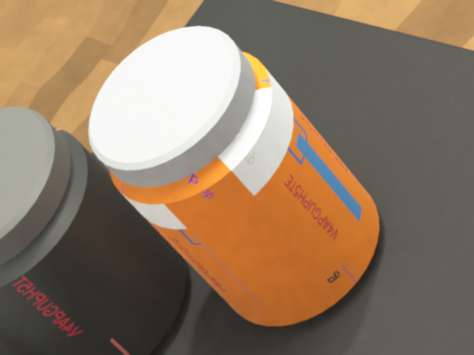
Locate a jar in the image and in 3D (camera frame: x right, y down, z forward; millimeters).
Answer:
(234, 176), at (-1, 0, 696)

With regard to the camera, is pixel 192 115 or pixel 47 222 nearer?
pixel 192 115

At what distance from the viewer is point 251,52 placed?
2.873ft

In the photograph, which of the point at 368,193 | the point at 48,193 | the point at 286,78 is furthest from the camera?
the point at 286,78

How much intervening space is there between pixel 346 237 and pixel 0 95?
1.895 meters

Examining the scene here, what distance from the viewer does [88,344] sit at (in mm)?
772

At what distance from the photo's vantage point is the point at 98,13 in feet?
8.494

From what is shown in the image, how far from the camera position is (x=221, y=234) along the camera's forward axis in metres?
0.713

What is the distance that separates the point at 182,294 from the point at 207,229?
0.297 feet

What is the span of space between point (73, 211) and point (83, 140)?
1708mm

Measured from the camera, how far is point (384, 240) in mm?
765

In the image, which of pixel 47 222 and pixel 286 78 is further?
pixel 286 78

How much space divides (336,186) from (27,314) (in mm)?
132

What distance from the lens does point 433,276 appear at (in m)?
0.740

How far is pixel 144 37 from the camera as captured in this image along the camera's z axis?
98.63 inches

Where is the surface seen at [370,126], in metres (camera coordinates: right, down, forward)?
(0.056, -0.021, 0.807)

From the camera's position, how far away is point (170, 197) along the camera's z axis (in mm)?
700

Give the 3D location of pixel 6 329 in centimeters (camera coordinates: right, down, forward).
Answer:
(-9.2, 6.1, 76.5)
